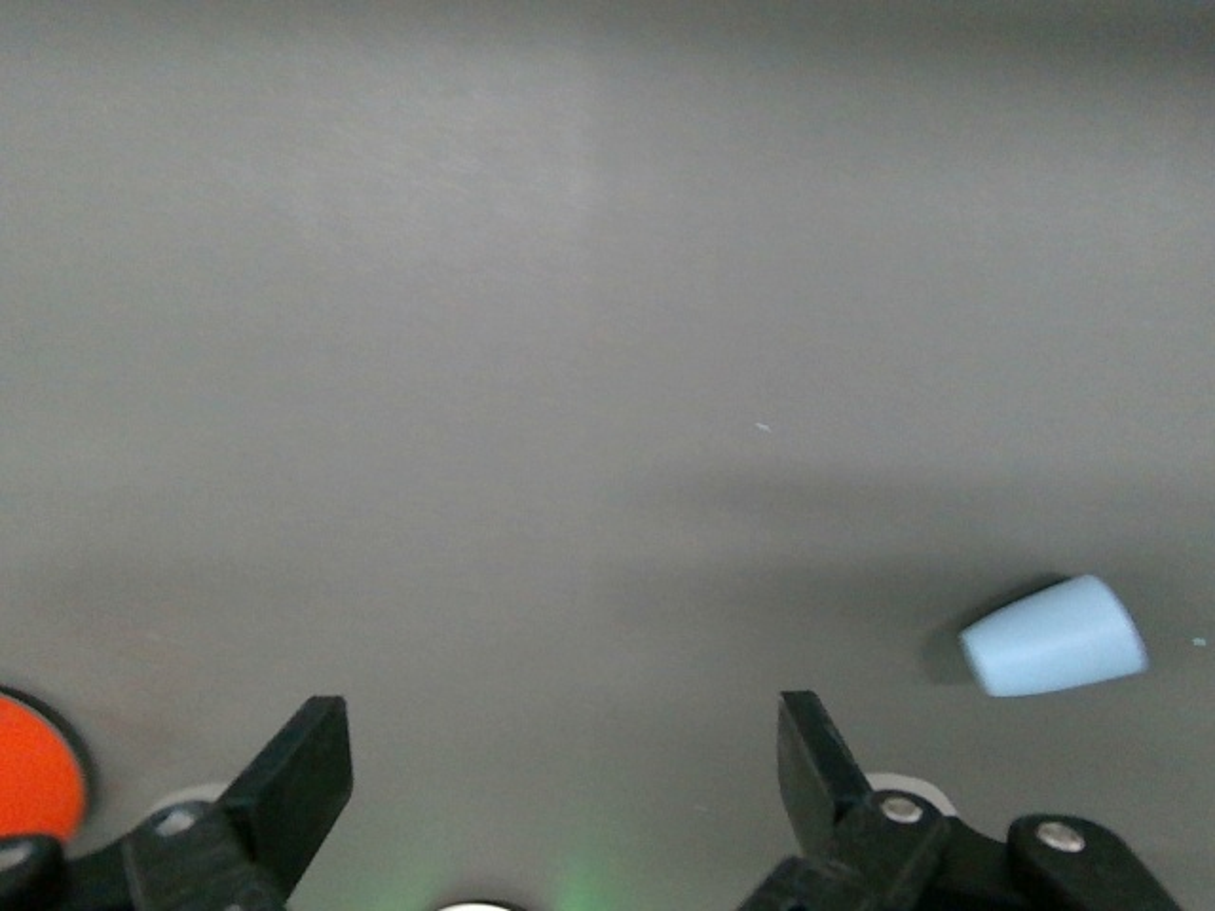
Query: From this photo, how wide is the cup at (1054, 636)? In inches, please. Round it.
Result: 3 inches.
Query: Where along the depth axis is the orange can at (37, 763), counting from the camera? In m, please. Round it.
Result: 0.65 metres.
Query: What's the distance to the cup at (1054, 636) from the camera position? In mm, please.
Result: 559 millimetres.
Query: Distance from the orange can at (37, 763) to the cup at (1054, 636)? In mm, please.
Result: 862 millimetres.
